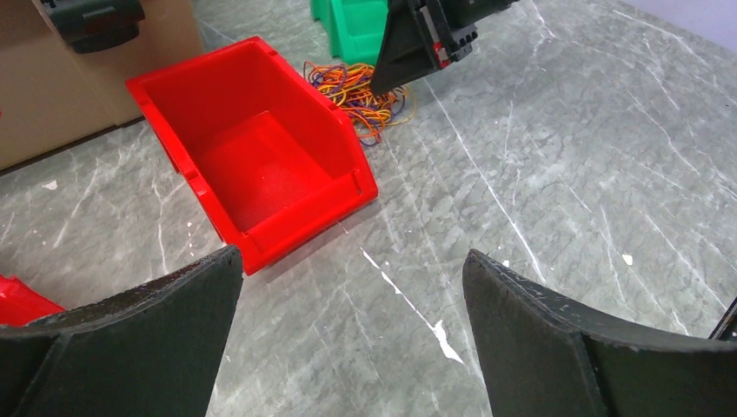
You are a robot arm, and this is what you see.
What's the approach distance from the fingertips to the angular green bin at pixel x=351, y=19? 35 centimeters
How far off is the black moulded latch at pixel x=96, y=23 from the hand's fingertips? 23 centimeters
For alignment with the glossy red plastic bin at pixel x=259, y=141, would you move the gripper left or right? left
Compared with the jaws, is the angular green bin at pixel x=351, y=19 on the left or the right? left
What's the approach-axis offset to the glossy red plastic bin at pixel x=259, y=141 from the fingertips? 20 centimeters
